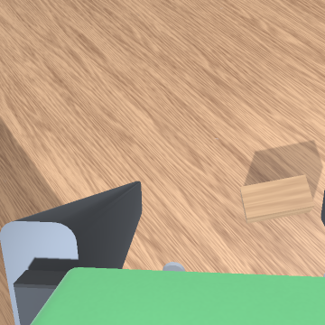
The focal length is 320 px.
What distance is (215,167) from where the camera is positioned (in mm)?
336

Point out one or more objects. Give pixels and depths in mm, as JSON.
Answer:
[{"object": "block", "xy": [276, 199], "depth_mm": 283}]

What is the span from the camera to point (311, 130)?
325mm

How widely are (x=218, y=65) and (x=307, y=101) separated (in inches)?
4.53

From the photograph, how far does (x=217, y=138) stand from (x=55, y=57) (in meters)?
0.256

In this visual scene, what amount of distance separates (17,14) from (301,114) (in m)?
0.434

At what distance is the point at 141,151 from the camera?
1.199ft

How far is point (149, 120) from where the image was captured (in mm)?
379

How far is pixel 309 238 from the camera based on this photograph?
28.7 centimetres

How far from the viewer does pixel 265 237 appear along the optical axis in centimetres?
29.7

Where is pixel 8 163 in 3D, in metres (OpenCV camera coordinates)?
(-0.180, 0.002, 0.402)

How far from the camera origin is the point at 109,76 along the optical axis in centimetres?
41.8

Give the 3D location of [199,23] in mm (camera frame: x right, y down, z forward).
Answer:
(50, -182, 417)

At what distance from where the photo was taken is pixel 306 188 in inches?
11.01
